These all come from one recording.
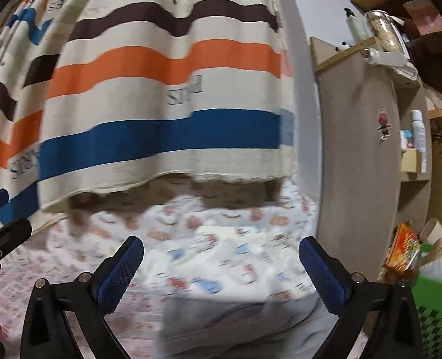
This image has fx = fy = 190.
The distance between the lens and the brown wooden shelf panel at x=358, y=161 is 280 millimetres.
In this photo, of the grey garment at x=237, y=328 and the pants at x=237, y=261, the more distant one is the pants.
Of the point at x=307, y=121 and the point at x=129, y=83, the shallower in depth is the point at x=129, y=83.
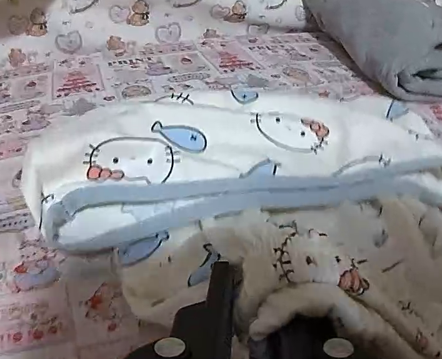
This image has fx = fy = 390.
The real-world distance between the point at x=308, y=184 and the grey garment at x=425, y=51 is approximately 247 millimetres.
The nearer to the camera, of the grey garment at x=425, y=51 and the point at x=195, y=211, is the point at x=195, y=211.
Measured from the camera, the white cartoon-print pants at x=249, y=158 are 223 millimetres away.
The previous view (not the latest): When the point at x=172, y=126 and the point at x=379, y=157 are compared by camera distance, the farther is the point at x=172, y=126.
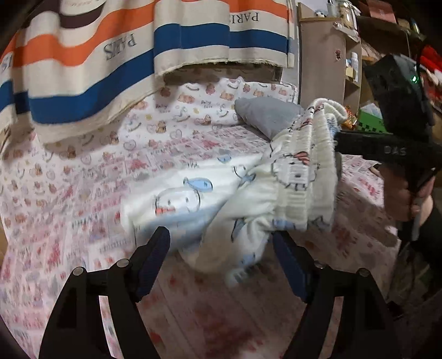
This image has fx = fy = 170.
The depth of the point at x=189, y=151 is 365 millimetres.
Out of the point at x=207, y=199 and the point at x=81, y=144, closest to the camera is the point at x=207, y=199.
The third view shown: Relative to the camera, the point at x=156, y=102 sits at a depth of 369 millimetres.
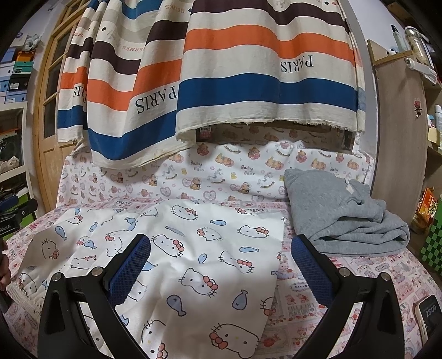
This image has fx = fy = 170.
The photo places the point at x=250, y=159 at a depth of 428 millimetres.
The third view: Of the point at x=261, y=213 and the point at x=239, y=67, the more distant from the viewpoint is the point at x=239, y=67.
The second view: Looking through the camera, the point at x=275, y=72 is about 409 millimetres away.
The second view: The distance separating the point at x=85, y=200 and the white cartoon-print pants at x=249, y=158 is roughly 96 millimetres.
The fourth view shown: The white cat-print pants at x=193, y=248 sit 251 millimetres from the camera.
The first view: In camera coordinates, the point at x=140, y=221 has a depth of 341 millimetres.
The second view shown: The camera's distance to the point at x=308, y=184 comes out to 215 millimetres.
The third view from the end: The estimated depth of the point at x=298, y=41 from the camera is 495 millimetres.
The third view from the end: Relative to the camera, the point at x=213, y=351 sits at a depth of 87 millimetres.
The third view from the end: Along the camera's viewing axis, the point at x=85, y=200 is 194 millimetres out.
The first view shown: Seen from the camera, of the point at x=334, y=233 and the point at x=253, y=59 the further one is the point at x=334, y=233.
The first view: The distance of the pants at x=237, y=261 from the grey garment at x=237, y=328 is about 84 millimetres.
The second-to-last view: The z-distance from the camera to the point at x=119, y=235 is 174 millimetres.
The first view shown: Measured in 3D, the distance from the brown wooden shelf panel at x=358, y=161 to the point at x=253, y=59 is 268 millimetres.
